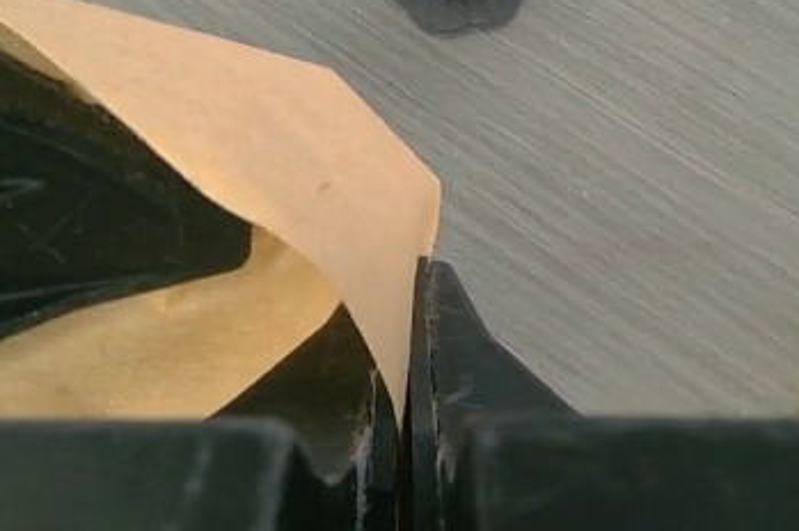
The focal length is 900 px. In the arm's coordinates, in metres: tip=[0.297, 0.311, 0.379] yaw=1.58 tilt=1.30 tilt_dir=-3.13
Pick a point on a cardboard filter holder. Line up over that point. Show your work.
Cardboard filter holder: at (271, 136)
Where the gripper would land: (407, 279)
Gap right in the image: about -0.018 m
Gap up in the image: about 0.009 m
Image right, in the arm's axes = (cos(yaw), sin(yaw)) = (cos(1.58), sin(1.58)) = (-0.009, 1.000)
Image up, in the arm's axes = (-sin(yaw), cos(yaw)) = (-1.000, -0.009)
Move = gap right * image right + gap up * image up = -0.018 * (-0.009, 1.000) + 0.009 * (-1.000, -0.009) = (-0.009, -0.018) m
New position = tip + move = (0.297, 0.311) + (-0.009, -0.018) = (0.288, 0.293) m
Distance to move = sqrt((-0.009)^2 + (-0.018)^2) = 0.02012 m
Already lined up (within 0.02 m)? 0.02012 >= 0.02, so no
